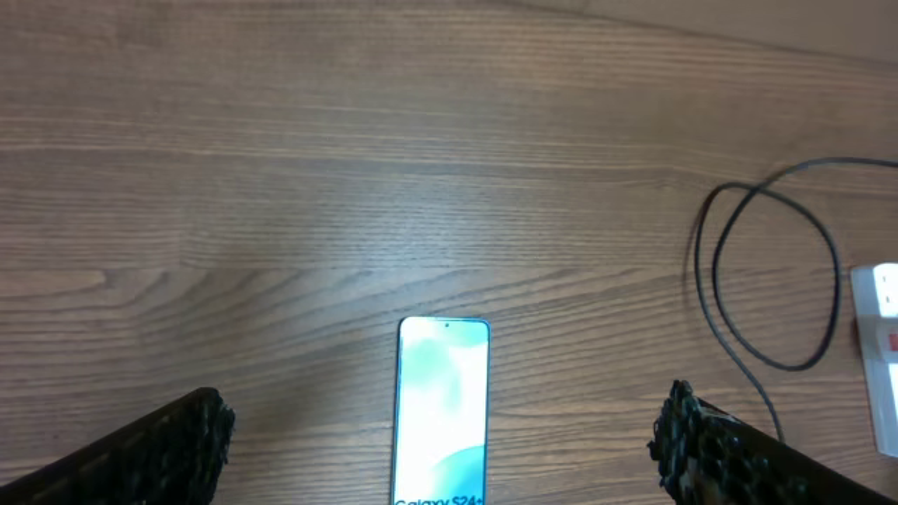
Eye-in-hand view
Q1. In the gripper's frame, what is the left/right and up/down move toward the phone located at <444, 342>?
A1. left 0.005 meters / down 0.156 meters

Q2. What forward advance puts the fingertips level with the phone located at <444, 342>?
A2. ~0.230 meters

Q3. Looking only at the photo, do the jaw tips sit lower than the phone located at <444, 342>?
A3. yes

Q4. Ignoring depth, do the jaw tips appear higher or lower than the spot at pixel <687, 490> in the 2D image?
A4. higher

